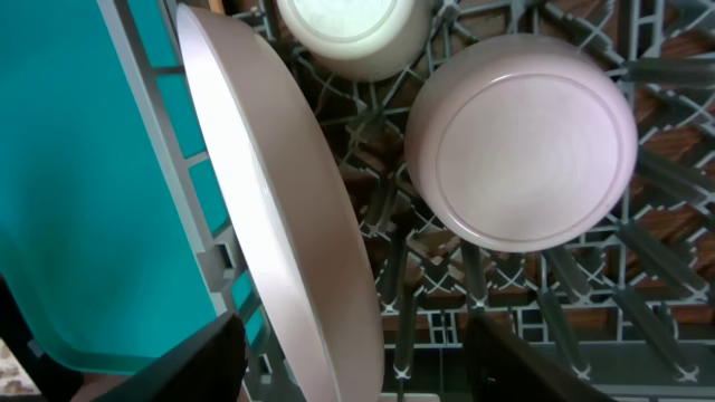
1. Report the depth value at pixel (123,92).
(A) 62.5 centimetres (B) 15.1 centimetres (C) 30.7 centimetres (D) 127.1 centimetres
(C)
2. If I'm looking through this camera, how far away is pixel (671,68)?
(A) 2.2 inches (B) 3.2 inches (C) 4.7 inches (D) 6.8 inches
(D)
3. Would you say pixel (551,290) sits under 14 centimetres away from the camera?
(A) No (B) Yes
(A)
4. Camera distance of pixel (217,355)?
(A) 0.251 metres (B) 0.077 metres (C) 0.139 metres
(B)
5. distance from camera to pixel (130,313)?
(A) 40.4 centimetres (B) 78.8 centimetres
(A)
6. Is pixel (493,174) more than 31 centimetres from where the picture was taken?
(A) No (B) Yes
(A)
